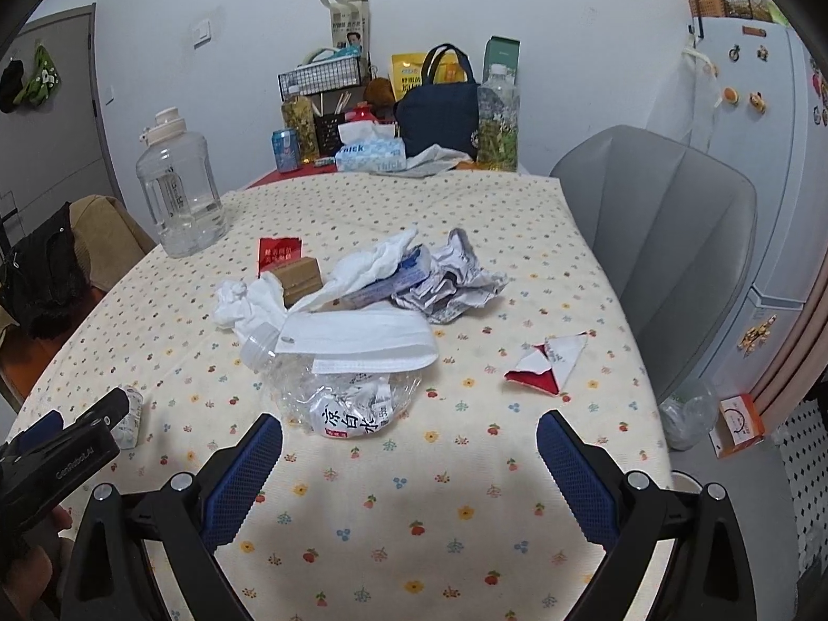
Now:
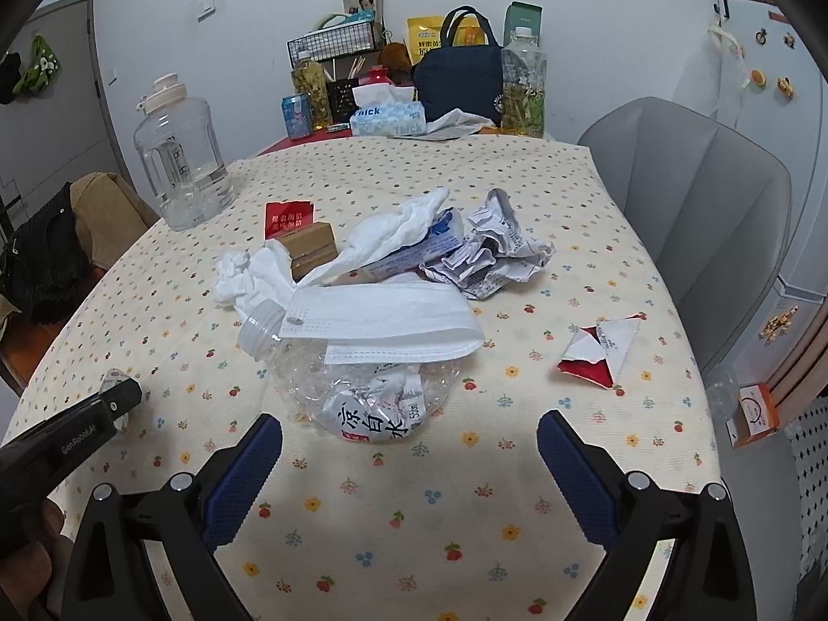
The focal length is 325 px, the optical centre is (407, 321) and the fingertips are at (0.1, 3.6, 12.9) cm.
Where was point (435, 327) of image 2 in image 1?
[401, 344]
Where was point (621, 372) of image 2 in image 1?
[567, 381]
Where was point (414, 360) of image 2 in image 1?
[384, 371]
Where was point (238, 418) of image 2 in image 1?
[237, 422]
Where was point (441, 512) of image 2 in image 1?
[407, 495]
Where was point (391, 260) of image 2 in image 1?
[368, 290]
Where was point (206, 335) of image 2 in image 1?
[207, 353]
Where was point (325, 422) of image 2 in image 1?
[312, 421]
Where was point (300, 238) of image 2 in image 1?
[290, 271]
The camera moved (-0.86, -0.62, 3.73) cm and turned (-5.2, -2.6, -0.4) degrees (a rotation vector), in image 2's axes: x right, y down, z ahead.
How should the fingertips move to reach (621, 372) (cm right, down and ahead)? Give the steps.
Match in image 1: (567, 381)
Lens distortion: too large to triangulate
Estimated depth: about 16.3 cm
Right of the camera: about 12.9 cm
Down from the camera: about 3.0 cm
From the fingertips = (right, down, depth) - fingertips = (12.9, 3.0, 16.3) - (0.1, 3.6, 12.9) = (12.8, -0.6, 3.4) cm
Would closing now pinch that exact spot? no
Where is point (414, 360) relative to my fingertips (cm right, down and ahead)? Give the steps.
Match in image 1: (384, 371)
Lens distortion: small
Without the rotation = (384, 371) rotated by (5.2, 2.6, 0.4) degrees = (399, 341)
Parallax in y = 341 - 360 = -19 px
Pixels from centre = 341 - 321 = 20 px
Depth = (focal length * move down - pixels from centre * move ahead) / parallax = (325 * (-0.62) - 20 * 3.73) / (-19) = (-201.5 - 74.6) / (-19) = -276.1 / (-19) = 14.5 cm
Right of the camera = (x - centre x) * depth / focal length = (414 - 407) * 14.5 / 325 = 0.3 cm
Down from the camera = (y - centre y) * depth / focal length = (360 - 321) * 14.5 / 325 = 1.7 cm
From the fingertips = (right, down, depth) - fingertips = (0.3, 1.7, 14.5) - (0.1, 3.6, 12.9) = (0.2, -1.9, 1.6) cm
Would closing now pinch that exact spot? no
